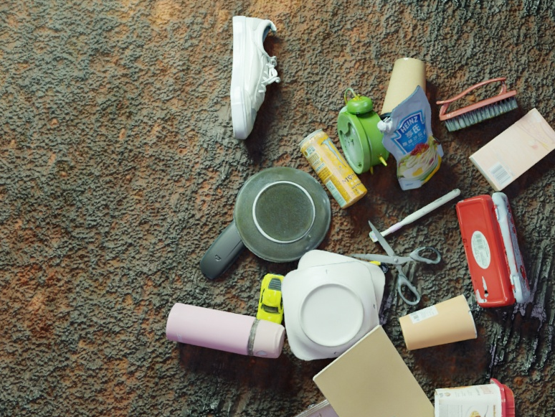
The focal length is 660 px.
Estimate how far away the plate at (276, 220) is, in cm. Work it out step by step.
Edge pixels: (232, 214), (331, 214)
Real size parallel to the image plane ≈ 18.0 cm
Apparent size = 331 - 232 = 99 px
Distance = focal length * real size / apparent size = 660 * 18.0 / 99 = 120.0 cm
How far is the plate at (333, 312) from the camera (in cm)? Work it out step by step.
Edge pixels: (317, 250), (317, 360)
Real size parallel to the image plane ≈ 19.0 cm
Apparent size = 360 - 250 = 110 px
Distance = focal length * real size / apparent size = 660 * 19.0 / 110 = 114.0 cm
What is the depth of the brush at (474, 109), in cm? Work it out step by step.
Edge pixels: (439, 118), (516, 91)
Real size parallel to the image plane ≈ 15.3 cm
Apparent size = sqrt((516 - 439)^2 + (118 - 91)^2) = 82 px
Distance = focal length * real size / apparent size = 660 * 15.3 / 82 = 123.1 cm
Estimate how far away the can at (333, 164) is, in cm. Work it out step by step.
Edge pixels: (308, 135), (356, 202)
Real size parallel to the image plane ≈ 15.1 cm
Apparent size = sqrt((356 - 308)^2 + (202 - 135)^2) = 82 px
Distance = focal length * real size / apparent size = 660 * 15.1 / 82 = 121.5 cm
